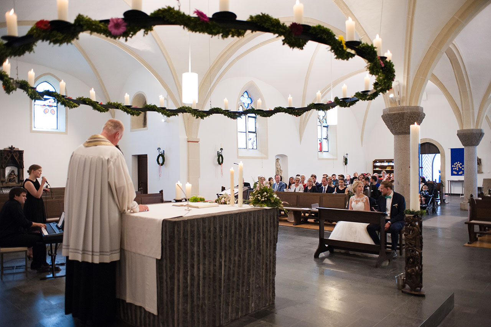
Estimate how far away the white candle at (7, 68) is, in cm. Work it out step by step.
Endpoints: (8, 59), (8, 75)
Real size ≈ 18.3 cm
Size in pixels = 75 - 59 = 16 px
Focal length ≈ 370 px
Depth = focal length * real size / size in pixels = 370 * 18.3 / 16 = 423.2 cm
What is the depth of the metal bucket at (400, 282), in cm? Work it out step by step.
Endpoints: (400, 273), (401, 289)
Real size ≈ 19.5 cm
Size in pixels = sqrt((401 - 400)^2 + (289 - 273)^2) = 16 px
Depth = focal length * real size / size in pixels = 370 * 19.5 / 16 = 450.9 cm
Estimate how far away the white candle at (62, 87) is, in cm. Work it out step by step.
Endpoints: (62, 79), (62, 95)
Real size ≈ 22.2 cm
Size in pixels = 95 - 79 = 16 px
Depth = focal length * real size / size in pixels = 370 * 22.2 / 16 = 513.4 cm
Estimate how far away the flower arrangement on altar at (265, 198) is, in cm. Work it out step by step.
Endpoints: (249, 199), (282, 202)
Real size ≈ 35.8 cm
Size in pixels = sqrt((282 - 249)^2 + (202 - 199)^2) = 33 px
Depth = focal length * real size / size in pixels = 370 * 35.8 / 33 = 401.4 cm
